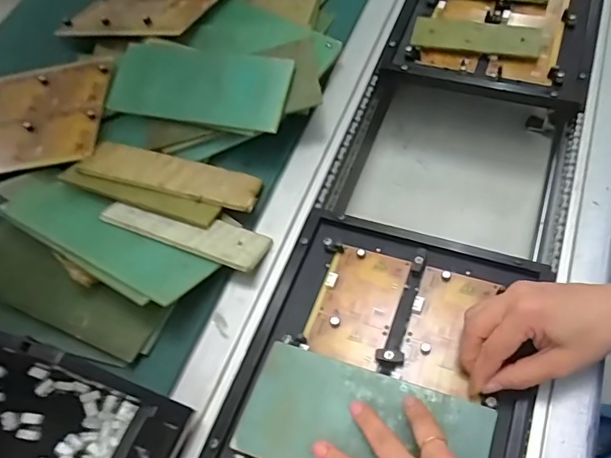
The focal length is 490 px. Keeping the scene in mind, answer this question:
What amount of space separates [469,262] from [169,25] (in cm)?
40.7

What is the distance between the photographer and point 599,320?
0.309 m

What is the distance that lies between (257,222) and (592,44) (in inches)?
18.17

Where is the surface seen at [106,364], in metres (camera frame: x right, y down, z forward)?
(-0.165, 0.116, 0.428)

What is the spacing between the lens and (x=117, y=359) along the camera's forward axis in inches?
16.93

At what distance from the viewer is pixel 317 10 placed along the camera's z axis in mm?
623

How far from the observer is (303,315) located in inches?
17.11

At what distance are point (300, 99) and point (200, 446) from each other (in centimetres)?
32.8

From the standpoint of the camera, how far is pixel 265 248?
0.460 m

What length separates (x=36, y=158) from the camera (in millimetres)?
534

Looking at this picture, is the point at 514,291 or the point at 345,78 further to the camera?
the point at 345,78

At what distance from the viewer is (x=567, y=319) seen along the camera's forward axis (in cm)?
31.1

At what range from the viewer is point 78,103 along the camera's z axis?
0.549 meters

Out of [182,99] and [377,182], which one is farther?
[377,182]

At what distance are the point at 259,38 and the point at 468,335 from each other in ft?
1.203

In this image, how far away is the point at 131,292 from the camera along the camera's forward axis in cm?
41.5

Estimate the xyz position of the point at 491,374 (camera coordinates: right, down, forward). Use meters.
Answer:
(0.141, 0.110, 0.346)

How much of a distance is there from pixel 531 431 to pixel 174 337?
12.15 inches

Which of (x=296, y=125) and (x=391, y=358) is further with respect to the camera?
(x=296, y=125)

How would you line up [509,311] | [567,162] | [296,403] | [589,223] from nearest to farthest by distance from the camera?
1. [509,311]
2. [296,403]
3. [589,223]
4. [567,162]

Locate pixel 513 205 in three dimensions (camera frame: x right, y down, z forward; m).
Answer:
(0.252, -0.029, 0.562)

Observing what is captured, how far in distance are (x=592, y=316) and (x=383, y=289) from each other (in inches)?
6.92

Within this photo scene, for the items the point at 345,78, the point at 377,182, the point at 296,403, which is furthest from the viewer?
the point at 377,182
